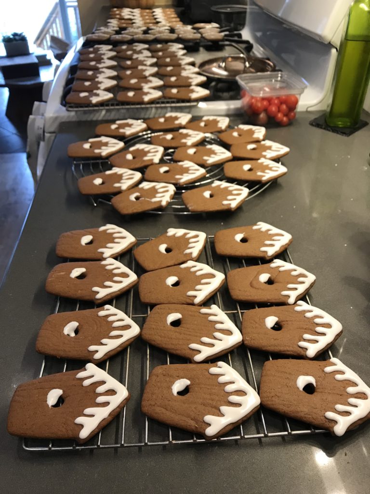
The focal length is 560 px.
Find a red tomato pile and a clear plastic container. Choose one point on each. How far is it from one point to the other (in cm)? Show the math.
Red tomato pile: pixel (269, 108), depth ≈ 136.4 cm
Clear plastic container: pixel (270, 97), depth ≈ 135.9 cm
Difference in the image plane ≈ 2.5 cm
Depth difference = 136.4 - 135.9 = 0.5 cm
Straight-line distance = √(difference in the image plane² + depth difference²) = √(2.5² + 0.5²) = 2.5 cm
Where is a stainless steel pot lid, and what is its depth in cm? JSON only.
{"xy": [234, 66], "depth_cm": 164.7}
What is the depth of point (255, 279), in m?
0.911
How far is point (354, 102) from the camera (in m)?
1.325
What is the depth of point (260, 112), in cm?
135.8
